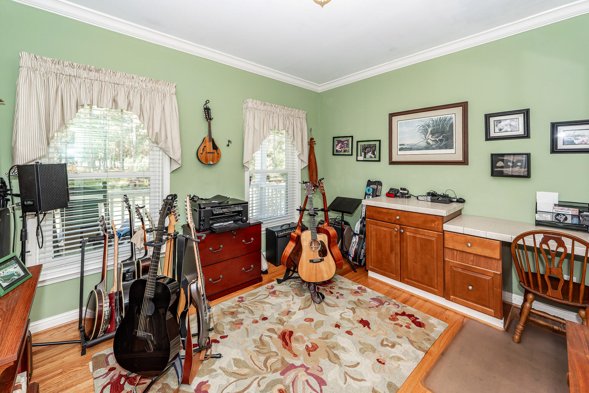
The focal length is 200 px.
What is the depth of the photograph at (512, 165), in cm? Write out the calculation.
Edge pixels: (490, 165), (530, 165)
Real size ≈ 41.3 cm
Apparent size = 530 − 490 = 40 px
Distance = focal length × real size ÷ apparent size = 200 × 41.3 ÷ 40 = 206.5 cm
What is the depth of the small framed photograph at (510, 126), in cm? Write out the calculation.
Edge pixels: (484, 126), (529, 123)
Real size ≈ 47.2 cm
Apparent size = √((529 − 484)² + (126 − 123)²) = 45 px
Distance = focal length × real size ÷ apparent size = 200 × 47.2 ÷ 45 = 209.8 cm
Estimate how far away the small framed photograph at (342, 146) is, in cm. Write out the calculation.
Edge pixels: (332, 145), (353, 145)
Real size ≈ 34.8 cm
Apparent size = 353 − 332 = 21 px
Distance = focal length × real size ÷ apparent size = 200 × 34.8 ÷ 21 = 331.4 cm
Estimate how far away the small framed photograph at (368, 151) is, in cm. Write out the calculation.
Edge pixels: (356, 150), (380, 150)
Real size ≈ 36.1 cm
Apparent size = 380 − 356 = 24 px
Distance = focal length × real size ÷ apparent size = 200 × 36.1 ÷ 24 = 300.8 cm
